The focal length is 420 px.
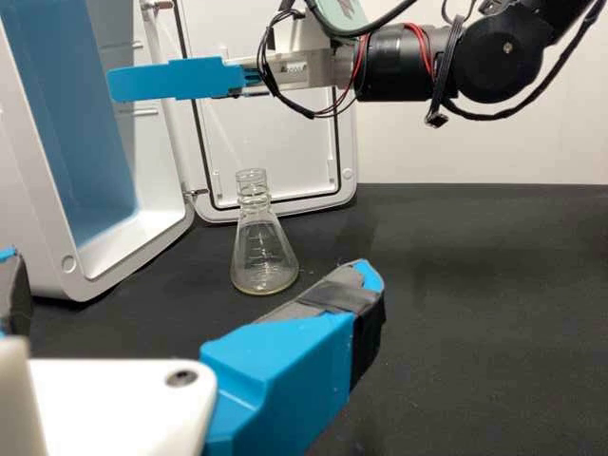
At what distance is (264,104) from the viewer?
2.146 feet

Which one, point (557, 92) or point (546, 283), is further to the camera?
point (557, 92)

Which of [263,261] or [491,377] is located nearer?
[491,377]

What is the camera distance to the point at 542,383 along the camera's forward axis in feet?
1.07

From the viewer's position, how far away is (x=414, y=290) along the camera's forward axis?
461 millimetres

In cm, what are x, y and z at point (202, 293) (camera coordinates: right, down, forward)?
(-11.6, 7.4, 49.6)

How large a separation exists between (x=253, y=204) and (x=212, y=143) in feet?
0.80

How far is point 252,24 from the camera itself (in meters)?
0.61

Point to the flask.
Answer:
[261, 242]

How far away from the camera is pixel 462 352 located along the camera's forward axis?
0.36 m

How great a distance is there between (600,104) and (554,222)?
0.26m

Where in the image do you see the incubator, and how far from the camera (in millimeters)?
(66, 190), 693 millimeters

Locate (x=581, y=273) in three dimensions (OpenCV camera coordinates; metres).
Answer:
(0.301, 0.047, 0.464)

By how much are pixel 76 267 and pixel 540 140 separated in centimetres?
73.1

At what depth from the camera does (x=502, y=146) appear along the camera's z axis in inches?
29.62

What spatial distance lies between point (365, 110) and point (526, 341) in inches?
20.91

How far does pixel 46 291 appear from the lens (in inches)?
18.73

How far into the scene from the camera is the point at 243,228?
471 millimetres
